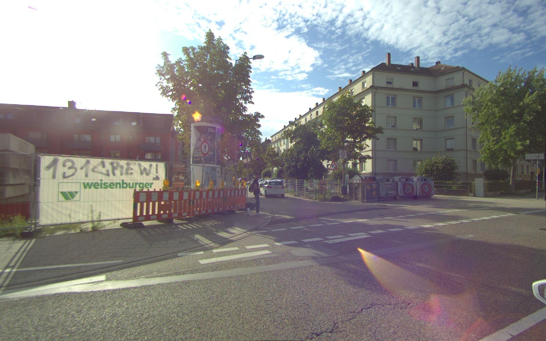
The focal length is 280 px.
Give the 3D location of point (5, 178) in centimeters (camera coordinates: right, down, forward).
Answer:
(-845, 17, 878)

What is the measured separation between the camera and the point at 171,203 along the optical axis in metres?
11.1

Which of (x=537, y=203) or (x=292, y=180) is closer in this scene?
(x=537, y=203)

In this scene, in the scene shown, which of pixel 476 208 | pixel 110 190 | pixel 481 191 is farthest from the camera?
pixel 481 191

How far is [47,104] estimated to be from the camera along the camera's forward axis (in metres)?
49.6

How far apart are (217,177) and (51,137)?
47.1m

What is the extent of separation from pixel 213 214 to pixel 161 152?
4379 centimetres

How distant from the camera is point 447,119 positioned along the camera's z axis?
146ft

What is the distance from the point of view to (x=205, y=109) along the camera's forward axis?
49.8ft

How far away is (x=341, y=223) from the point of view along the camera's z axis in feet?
29.2

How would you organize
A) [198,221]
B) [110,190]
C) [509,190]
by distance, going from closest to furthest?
1. [110,190]
2. [198,221]
3. [509,190]

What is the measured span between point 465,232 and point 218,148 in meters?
10.0

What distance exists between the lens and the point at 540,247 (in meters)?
5.83

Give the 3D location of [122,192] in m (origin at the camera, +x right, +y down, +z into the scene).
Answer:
(-4.71, 0.60, 8.63)

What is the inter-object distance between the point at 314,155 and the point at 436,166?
1252 cm

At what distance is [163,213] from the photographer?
9.44 m

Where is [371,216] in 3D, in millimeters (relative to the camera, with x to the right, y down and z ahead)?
(3463, 1540, 10097)

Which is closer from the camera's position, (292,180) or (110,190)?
(110,190)

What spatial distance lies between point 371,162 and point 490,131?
14178mm

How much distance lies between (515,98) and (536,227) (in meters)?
22.4

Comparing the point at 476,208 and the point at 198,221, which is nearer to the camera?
the point at 198,221

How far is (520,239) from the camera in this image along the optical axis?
6.57 meters

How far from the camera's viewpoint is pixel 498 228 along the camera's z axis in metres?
7.85
